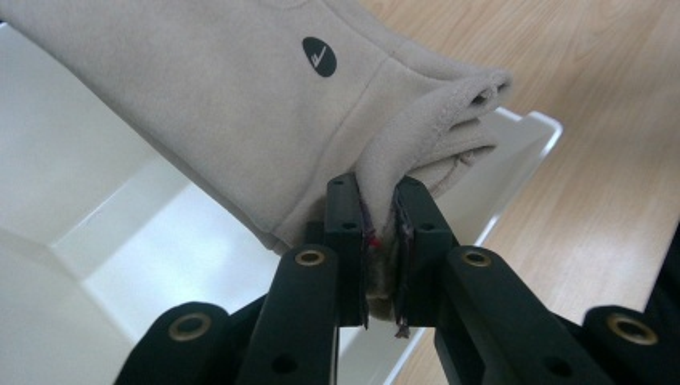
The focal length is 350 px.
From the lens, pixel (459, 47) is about thirty-seven centimetres away.
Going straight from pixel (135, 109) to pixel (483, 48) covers thirty-six centimetres.
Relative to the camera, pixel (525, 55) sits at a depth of thirty-six centimetres.
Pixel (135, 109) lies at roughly twelve centimetres from the camera.
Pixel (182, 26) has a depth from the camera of thirteen centimetres.
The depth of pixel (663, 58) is thirty-four centimetres.
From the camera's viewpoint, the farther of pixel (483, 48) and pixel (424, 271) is pixel (483, 48).
